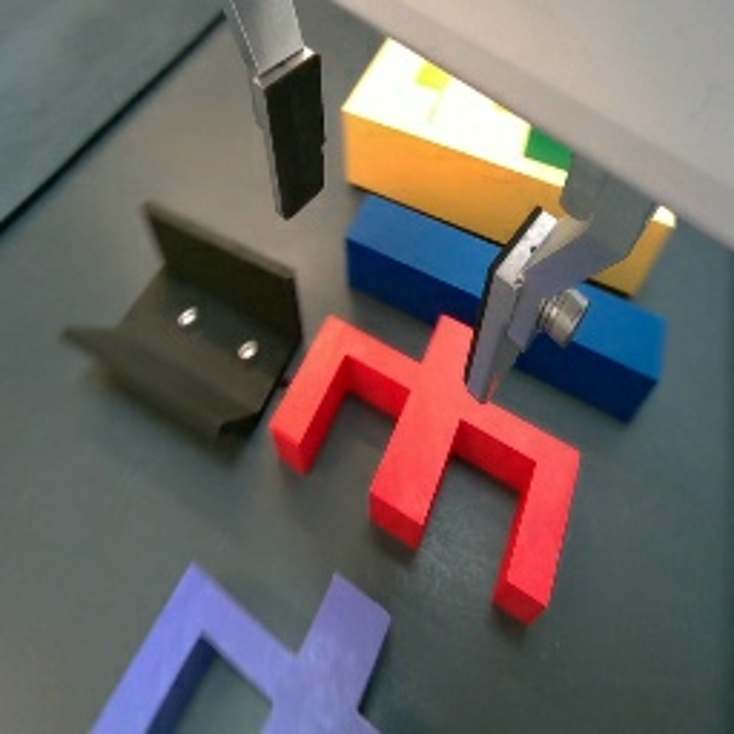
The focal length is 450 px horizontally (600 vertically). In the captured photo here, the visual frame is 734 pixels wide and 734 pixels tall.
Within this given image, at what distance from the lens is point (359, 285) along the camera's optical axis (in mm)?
323

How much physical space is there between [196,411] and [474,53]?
211 mm

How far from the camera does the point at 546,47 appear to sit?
0.198 ft

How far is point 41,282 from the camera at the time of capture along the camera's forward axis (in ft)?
1.107

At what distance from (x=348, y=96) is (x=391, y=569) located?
1.128 ft

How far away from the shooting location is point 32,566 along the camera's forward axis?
24.6 centimetres

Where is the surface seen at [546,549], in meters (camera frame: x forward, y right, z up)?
(0.215, 0.091, -0.066)

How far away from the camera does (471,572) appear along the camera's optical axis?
241 millimetres

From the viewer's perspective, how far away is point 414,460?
237 millimetres

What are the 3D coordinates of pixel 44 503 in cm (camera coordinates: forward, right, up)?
(26.2, -18.6, -6.1)

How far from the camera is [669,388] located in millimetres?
287

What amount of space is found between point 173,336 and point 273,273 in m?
0.087

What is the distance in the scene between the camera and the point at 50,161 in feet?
1.257

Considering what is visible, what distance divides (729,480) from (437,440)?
177 millimetres

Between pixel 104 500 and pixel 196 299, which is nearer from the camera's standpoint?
pixel 104 500

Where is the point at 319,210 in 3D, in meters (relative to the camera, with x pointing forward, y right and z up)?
(0.366, -0.032, 0.096)

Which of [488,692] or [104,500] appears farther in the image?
[104,500]

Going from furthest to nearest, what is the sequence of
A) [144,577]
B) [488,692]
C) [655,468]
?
[655,468]
[144,577]
[488,692]

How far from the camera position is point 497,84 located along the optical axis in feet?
0.221

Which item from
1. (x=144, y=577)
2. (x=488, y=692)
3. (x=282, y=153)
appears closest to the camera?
(x=282, y=153)

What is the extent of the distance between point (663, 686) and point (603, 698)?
0.030 m

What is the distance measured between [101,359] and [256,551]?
0.409 feet
